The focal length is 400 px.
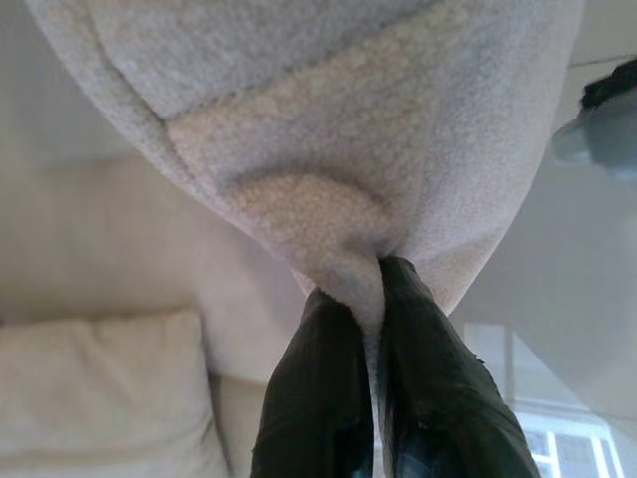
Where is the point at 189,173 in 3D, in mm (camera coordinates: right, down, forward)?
(-19, -11, 60)

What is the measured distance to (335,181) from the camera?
62 millimetres

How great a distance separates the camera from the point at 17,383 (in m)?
0.45

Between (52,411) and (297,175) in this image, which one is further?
(52,411)

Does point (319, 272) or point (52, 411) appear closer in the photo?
point (319, 272)

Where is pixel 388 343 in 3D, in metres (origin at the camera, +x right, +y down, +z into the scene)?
(0.011, 0.016, 0.064)

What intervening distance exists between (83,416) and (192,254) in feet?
0.74

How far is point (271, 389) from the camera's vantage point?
61mm

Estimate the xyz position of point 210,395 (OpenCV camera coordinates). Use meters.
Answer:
(-0.146, 0.202, 0.537)

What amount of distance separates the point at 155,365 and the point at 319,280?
43.5 cm

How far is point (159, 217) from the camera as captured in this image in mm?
414

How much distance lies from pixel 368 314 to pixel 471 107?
0.04m

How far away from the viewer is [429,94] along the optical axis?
0.06 meters

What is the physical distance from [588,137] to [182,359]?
43.0cm

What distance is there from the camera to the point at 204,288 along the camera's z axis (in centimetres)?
44.0

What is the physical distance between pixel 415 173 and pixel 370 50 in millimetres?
21

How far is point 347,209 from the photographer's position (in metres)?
0.06

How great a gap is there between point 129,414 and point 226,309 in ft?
0.53

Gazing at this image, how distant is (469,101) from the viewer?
0.07m

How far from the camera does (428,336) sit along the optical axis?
61 mm

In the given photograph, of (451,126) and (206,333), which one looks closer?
(451,126)
